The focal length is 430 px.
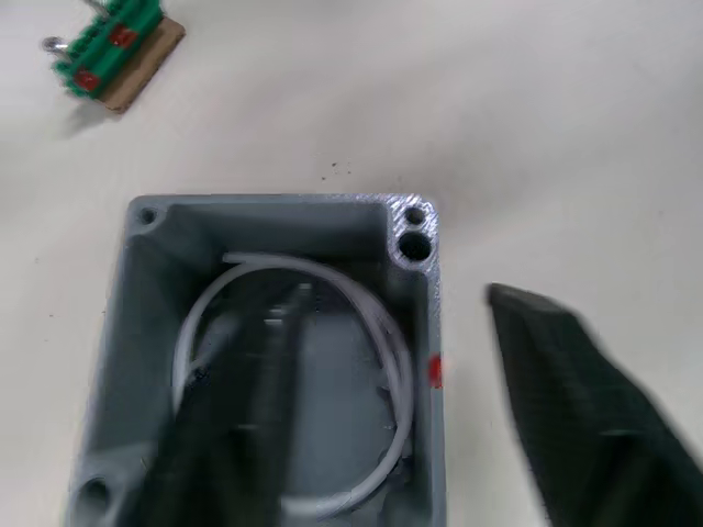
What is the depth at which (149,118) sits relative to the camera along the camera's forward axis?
0.531ft

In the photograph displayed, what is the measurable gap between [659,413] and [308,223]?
0.08m

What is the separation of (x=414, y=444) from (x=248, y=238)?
0.07 m

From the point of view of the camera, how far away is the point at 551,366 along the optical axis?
2.68 inches

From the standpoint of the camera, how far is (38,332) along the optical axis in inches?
5.44

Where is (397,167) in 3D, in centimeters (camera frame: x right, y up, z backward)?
(1.5, 3.3, -14.8)

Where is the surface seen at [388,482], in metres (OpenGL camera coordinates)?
(0.009, -0.055, -0.107)

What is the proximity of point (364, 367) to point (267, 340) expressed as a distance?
5.1 cm

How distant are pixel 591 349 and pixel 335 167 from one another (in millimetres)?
103

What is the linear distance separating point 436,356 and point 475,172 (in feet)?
0.27

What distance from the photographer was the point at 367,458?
0.391ft

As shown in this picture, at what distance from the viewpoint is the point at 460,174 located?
14.6cm

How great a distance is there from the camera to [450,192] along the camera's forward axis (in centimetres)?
14.4

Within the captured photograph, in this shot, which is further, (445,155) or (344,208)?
(445,155)

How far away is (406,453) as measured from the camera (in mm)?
111

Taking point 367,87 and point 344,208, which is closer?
point 344,208

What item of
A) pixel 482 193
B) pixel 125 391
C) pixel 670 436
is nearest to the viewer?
pixel 670 436

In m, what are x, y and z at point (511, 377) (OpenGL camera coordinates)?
(0.032, -0.023, -0.088)

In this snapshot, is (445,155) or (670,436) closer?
(670,436)

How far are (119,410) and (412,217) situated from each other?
8.2 centimetres

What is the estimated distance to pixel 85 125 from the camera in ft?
0.53

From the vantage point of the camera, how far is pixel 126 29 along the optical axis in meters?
0.16

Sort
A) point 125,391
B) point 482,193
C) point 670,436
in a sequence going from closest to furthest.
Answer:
1. point 670,436
2. point 125,391
3. point 482,193
